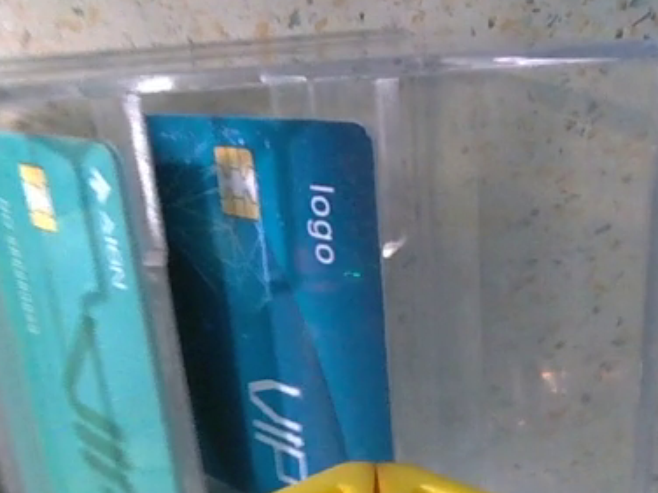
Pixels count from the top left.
(1) Give me the range from the camera to the spot at (240,378).
[A] 1.4 cm
[B] 2.9 cm
[C] 11.5 cm
[D] 5.8 cm
Solution: [C]
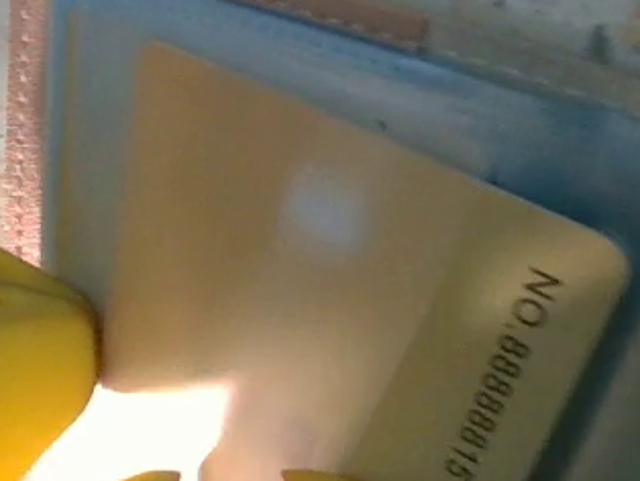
(2) Give me the range from the camera to the spot at (504,221).
[A] 7.1 cm
[B] 3.5 cm
Solution: [A]
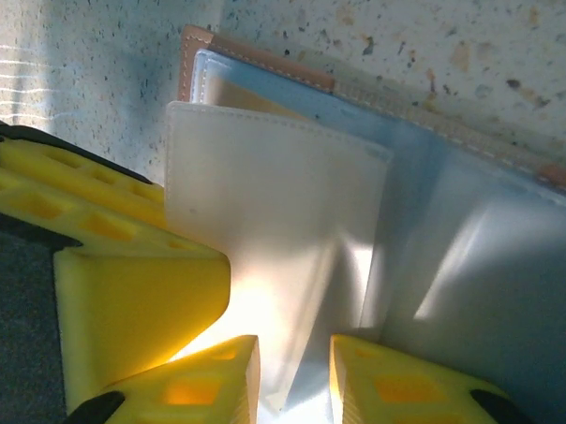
(3) Give me the range from the camera to the spot at (54,39).
[A] 21.8 cm
[B] 32.4 cm
[C] 14.6 cm
[D] 9.8 cm
Solution: [A]
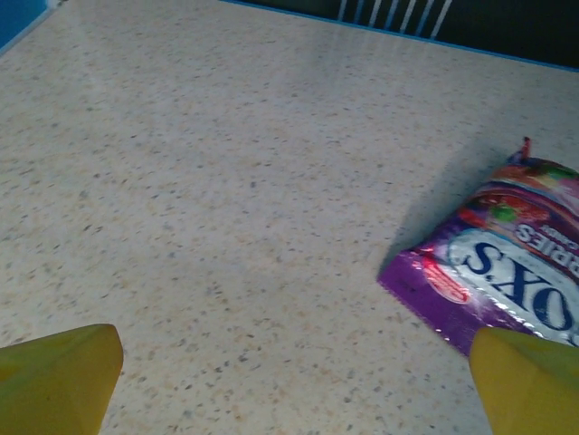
(4) Give me the range from the camera to the spot at (520,297).
[A] 54.8 cm
[B] 31.1 cm
[C] 10.0 cm
[D] 17.6 cm
Solution: [D]
